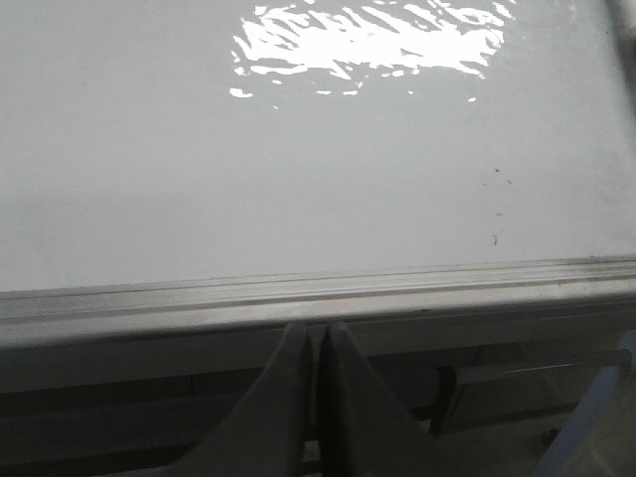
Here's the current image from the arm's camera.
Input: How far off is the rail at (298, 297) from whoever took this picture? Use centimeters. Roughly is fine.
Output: 19 cm.
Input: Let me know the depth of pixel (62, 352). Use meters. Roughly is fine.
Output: 0.17 m.
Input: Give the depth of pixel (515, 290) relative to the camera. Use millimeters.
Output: 219 mm.
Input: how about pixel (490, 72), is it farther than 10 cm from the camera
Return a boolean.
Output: True
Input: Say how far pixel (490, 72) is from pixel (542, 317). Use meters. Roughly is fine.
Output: 0.12 m.
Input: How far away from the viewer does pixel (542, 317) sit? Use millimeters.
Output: 227 mm.
